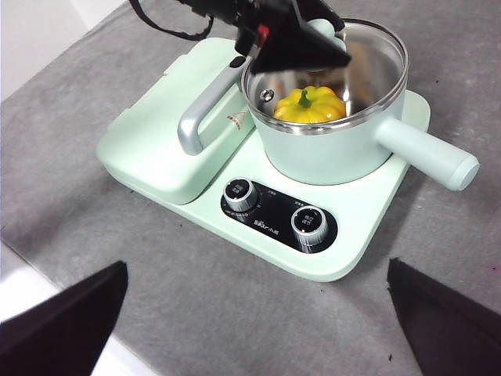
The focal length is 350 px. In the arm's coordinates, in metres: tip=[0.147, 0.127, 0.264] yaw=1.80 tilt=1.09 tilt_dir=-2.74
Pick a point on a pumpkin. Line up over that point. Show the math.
Pumpkin: at (311, 106)
Spot straight below the gripper: below the image
Gap right in the image ≈ 0.018 m
Gap up in the image ≈ 0.246 m
Image right, in the arm's axes = (cos(yaw), sin(yaw)) = (cos(1.80), sin(1.80)) = (-0.227, 0.974)
Image up, in the arm's axes = (-sin(yaw), cos(yaw)) = (-0.974, -0.227)
Move = gap right · image right + gap up · image up = 0.018 · (-0.227, 0.974) + 0.246 · (-0.974, -0.227) = (-0.244, -0.038) m
Target = tip + move = (0.147, 0.127) + (-0.244, -0.038) = (-0.097, 0.089) m
Distance to move = √((-0.244)² + (-0.038)²) = 0.247 m
Lined up to begin with (within 0.02 m)? 0.247 ≥ 0.02, so no
